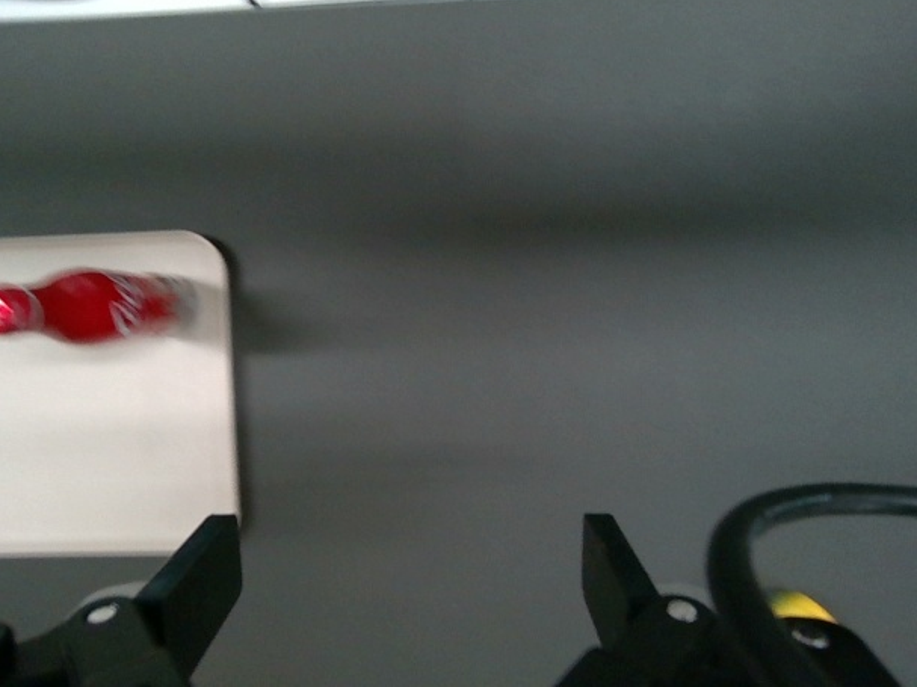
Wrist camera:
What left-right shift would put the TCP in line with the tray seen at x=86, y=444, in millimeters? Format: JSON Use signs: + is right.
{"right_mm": -293}
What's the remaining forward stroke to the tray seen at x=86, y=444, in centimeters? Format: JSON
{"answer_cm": 32.6}
